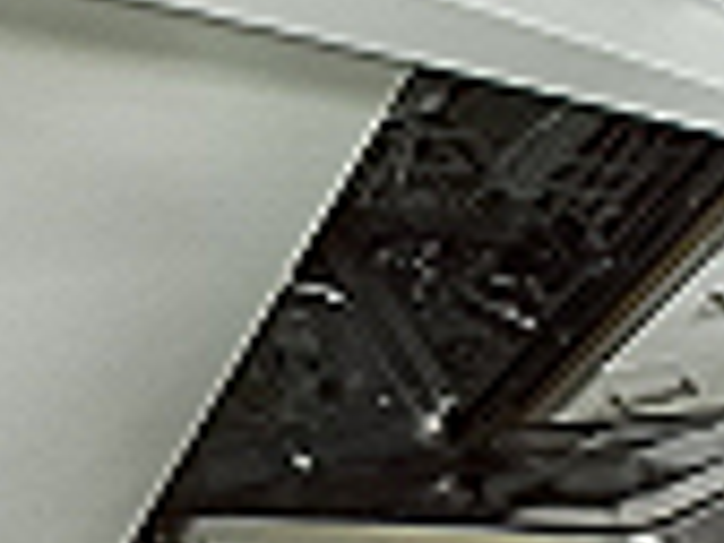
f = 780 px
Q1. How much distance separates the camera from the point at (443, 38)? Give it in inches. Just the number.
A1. 16.0

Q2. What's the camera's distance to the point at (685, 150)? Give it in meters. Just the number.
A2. 0.918

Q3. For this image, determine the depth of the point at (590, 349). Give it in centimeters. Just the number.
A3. 110.5

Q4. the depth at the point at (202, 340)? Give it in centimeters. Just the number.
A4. 56.6

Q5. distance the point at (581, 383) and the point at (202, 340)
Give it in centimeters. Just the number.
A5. 69.8

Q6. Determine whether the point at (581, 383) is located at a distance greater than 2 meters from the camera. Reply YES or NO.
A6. NO

